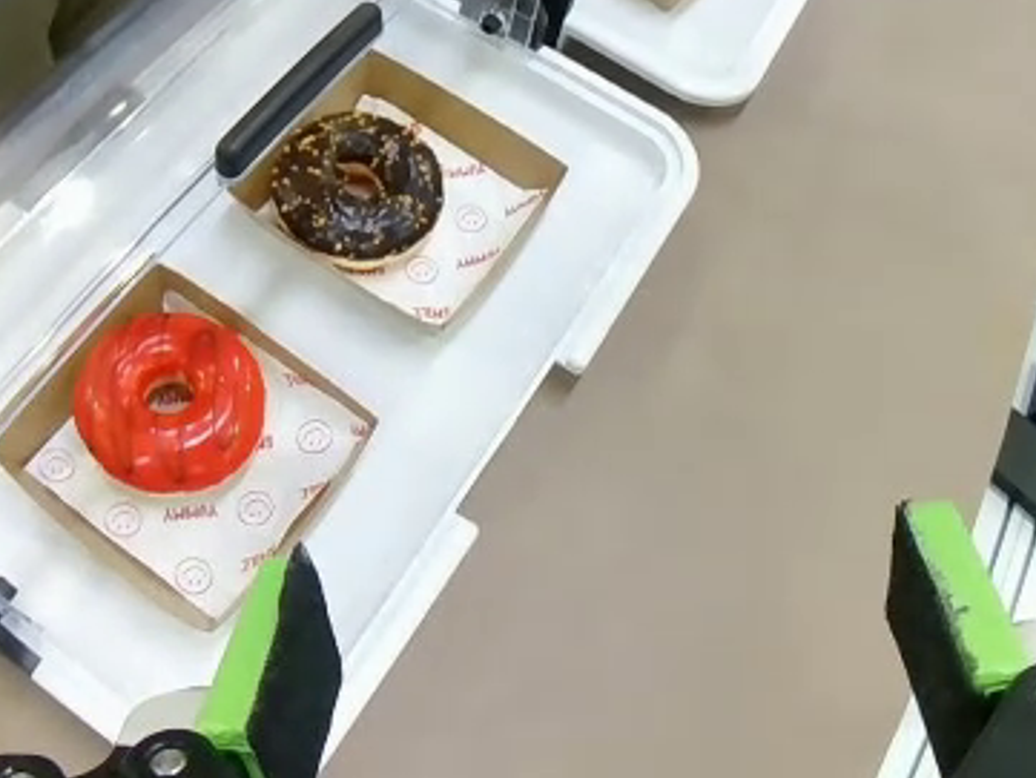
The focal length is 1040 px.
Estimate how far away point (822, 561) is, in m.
0.523
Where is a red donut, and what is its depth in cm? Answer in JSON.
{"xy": [167, 403], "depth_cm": 48.9}
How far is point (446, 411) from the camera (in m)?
0.521
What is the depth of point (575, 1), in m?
0.680
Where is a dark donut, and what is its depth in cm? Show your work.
Pixel: (360, 196)
Edge pixels: (276, 161), (436, 215)
Span in pixels = √((436 − 276)² + (215 − 161)²) = 169 px
Real span ≈ 9.1 cm
Distance = focal length × real span / span in pixels = 1040 × 9.1 / 169 = 56.0 cm
